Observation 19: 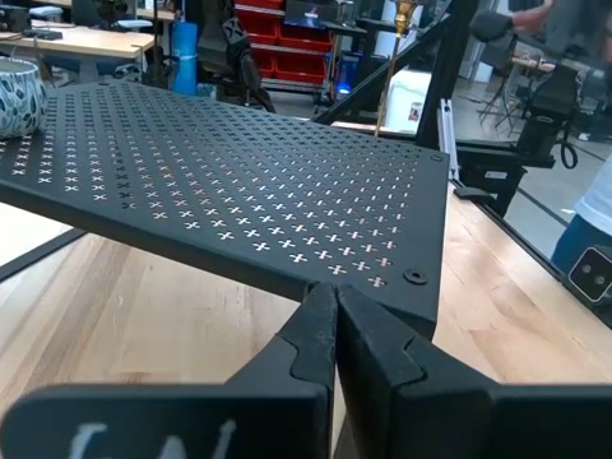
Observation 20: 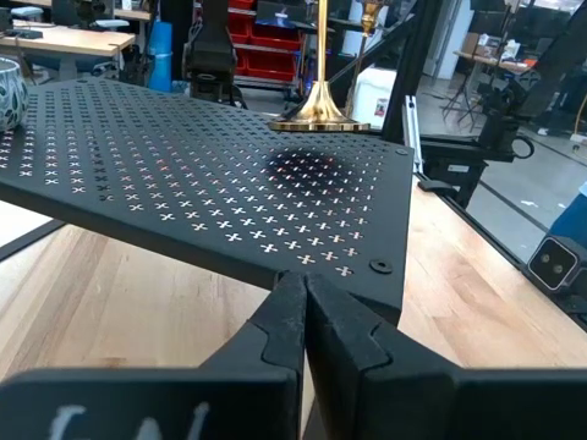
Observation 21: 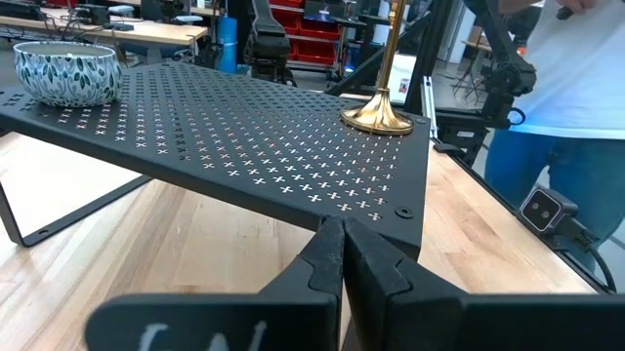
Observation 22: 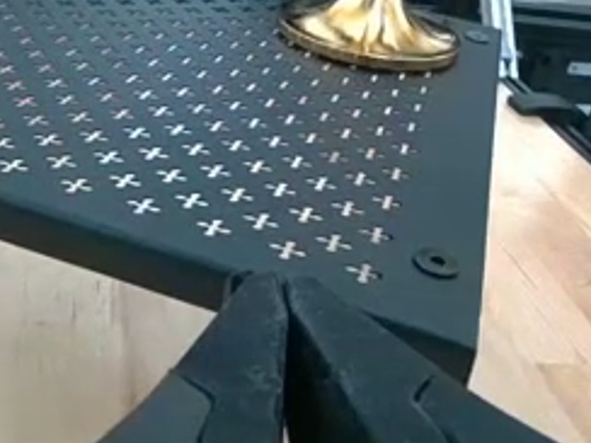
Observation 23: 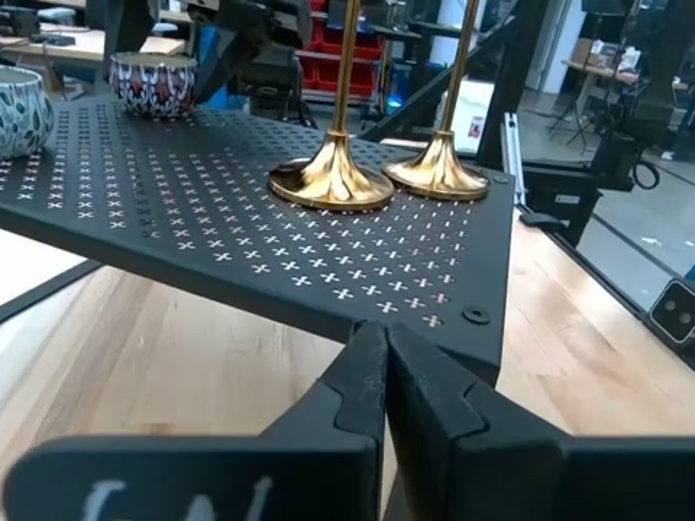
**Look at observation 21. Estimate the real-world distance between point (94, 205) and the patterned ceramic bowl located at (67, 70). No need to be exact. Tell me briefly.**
That's roughly 0.17m.

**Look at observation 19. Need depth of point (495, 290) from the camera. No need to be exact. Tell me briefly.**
0.42m from the camera.

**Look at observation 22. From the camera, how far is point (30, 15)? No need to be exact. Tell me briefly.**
That's 0.25m.

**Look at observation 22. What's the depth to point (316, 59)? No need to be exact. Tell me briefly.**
Roughly 0.26m from the viewpoint.

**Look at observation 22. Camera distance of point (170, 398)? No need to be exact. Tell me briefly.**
Somewhere near 0.07m.

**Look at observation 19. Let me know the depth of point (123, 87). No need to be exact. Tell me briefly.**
Depth: 0.34m.

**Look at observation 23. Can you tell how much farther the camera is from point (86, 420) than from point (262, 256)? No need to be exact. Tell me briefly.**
It's 0.09m deeper.

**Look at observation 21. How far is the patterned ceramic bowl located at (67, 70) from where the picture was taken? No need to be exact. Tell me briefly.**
It's about 0.21m away.

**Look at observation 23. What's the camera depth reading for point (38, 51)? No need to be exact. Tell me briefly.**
Maybe 1.70m.

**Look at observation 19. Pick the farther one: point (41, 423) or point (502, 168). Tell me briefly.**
Point (502, 168) is the farther one.

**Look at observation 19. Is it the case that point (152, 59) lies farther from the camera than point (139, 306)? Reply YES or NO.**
YES

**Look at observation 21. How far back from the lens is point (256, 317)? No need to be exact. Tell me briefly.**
Point (256, 317) sits about 0.03m away.

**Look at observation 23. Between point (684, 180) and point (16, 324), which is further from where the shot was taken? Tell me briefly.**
Point (684, 180) is further away.

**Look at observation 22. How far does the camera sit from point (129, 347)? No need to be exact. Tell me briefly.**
About 0.33m.

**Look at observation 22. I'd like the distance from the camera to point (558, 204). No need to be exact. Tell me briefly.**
0.51m or so.

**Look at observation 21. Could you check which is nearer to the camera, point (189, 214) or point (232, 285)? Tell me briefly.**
Should be point (232, 285).

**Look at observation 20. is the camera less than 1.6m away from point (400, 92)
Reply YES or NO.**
YES

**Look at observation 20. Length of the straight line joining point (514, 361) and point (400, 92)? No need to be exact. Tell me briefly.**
I get 0.55m.

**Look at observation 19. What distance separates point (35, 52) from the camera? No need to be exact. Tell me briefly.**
1.95m from the camera.

